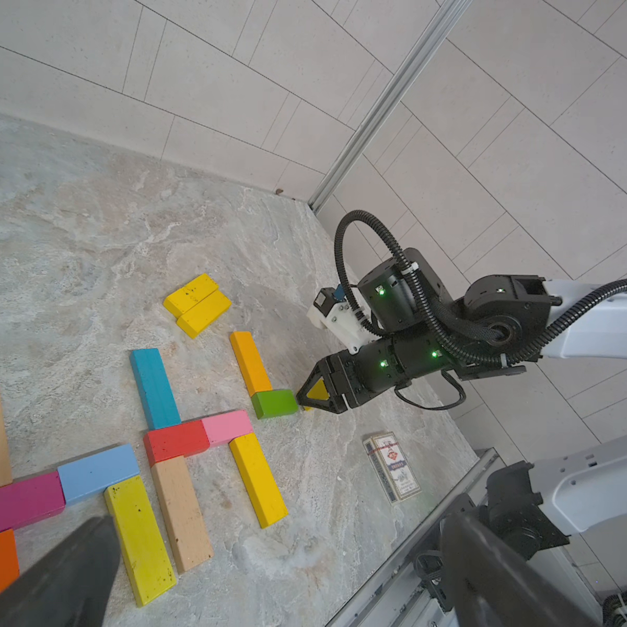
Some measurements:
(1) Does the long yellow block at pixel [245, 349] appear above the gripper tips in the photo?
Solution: yes
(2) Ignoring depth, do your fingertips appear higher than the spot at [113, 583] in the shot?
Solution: yes
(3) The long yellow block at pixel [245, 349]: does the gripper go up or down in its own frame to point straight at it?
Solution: down
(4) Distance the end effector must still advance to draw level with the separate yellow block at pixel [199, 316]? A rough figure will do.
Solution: 36 centimetres
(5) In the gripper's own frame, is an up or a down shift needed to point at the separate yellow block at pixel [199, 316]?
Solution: down
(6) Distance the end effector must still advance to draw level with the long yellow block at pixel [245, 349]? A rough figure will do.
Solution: 35 centimetres
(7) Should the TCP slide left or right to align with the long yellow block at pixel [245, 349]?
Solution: left
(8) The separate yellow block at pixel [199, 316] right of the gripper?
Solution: no
